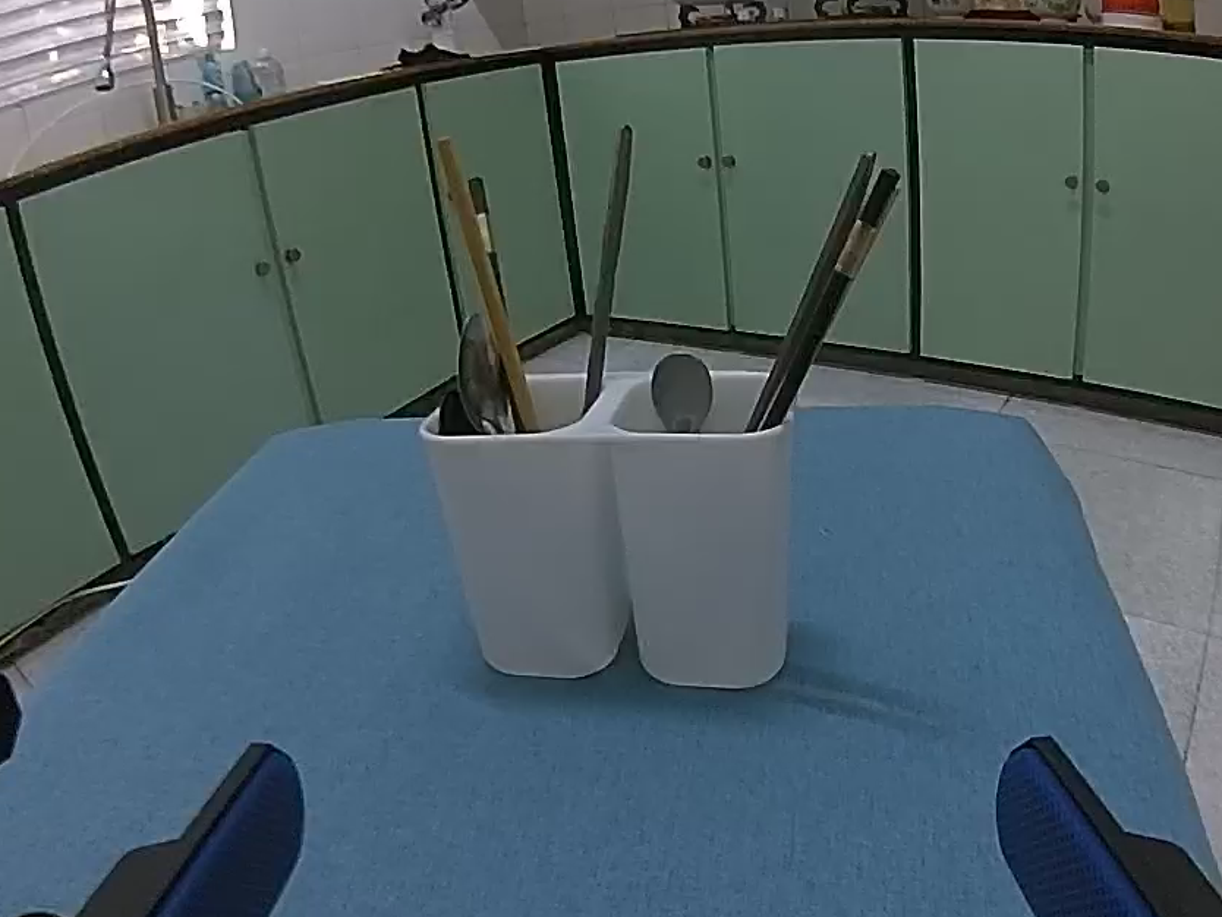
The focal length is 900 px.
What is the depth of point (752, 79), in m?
1.788
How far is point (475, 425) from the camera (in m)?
0.375
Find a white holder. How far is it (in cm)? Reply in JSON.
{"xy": [702, 506], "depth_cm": 33.8}
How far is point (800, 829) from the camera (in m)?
0.308
